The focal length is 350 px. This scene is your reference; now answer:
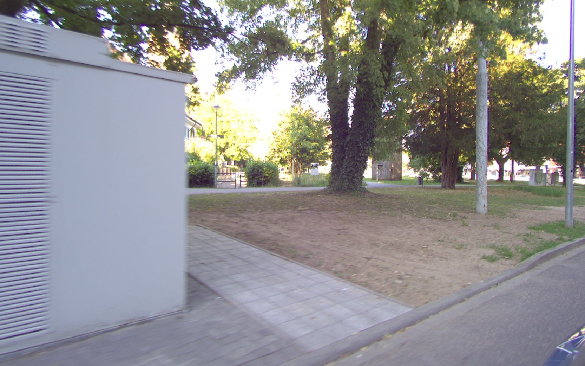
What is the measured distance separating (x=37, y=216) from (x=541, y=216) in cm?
1328

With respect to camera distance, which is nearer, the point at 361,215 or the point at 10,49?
the point at 10,49

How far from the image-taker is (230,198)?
524 inches

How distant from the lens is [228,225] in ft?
26.6

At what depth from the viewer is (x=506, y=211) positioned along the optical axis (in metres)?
12.2

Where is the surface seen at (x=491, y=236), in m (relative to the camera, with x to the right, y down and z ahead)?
(4.34, 1.12, 7.69)

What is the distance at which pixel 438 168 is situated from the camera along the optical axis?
4059 centimetres

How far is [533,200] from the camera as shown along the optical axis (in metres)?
16.3

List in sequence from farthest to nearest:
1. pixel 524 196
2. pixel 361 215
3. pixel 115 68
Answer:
pixel 524 196 → pixel 361 215 → pixel 115 68

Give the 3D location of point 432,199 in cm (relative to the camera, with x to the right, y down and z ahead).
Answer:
(536, 61, 1351)

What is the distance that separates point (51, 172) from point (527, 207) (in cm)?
1555

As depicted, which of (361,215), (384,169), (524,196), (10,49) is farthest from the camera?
(384,169)

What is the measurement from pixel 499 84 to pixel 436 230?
48.0 feet

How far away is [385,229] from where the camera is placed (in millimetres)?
7907

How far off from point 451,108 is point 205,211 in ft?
60.8

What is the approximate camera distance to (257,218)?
8.91 metres

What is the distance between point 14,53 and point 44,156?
769mm

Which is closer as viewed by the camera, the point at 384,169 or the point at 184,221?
the point at 184,221

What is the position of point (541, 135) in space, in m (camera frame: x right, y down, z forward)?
(14.97, -2.73, 21.08)

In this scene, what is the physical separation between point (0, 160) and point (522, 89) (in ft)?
75.4

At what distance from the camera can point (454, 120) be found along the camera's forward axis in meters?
21.5

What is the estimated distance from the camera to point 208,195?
1492 cm

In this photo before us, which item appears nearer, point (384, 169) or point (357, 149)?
point (357, 149)
